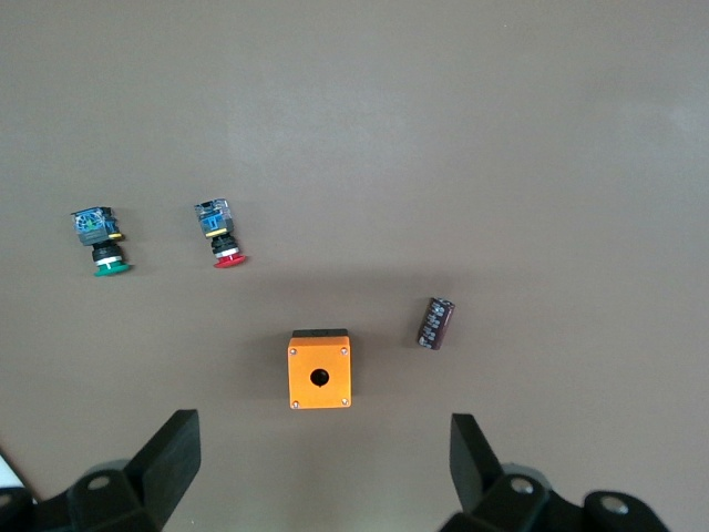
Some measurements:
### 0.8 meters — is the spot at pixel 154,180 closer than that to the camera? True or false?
True.

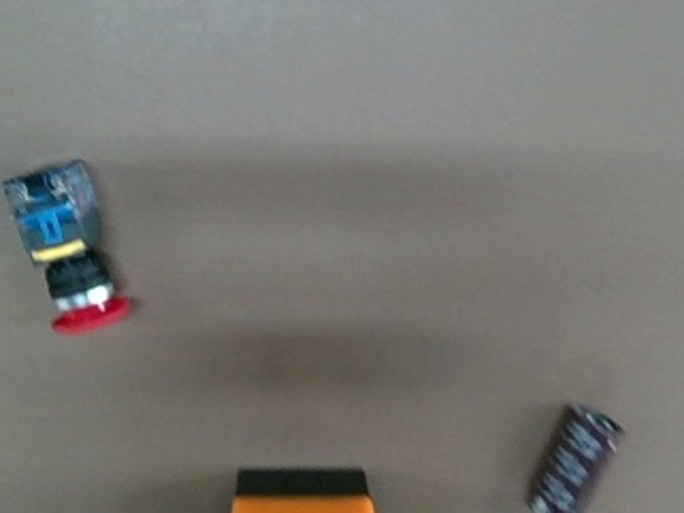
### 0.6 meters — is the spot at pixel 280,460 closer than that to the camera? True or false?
True.

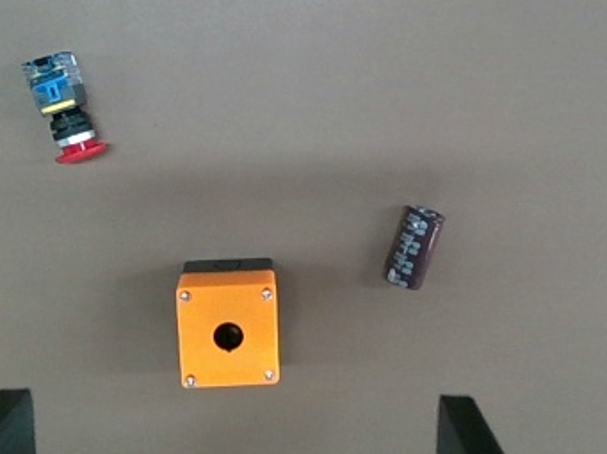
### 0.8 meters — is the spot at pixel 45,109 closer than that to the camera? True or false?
True.

